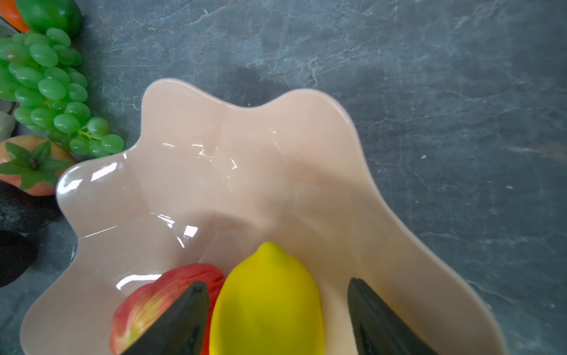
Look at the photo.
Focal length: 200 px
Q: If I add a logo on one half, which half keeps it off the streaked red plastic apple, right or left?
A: Right
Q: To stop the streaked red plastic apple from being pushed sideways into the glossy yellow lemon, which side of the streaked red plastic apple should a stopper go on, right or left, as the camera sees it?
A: Right
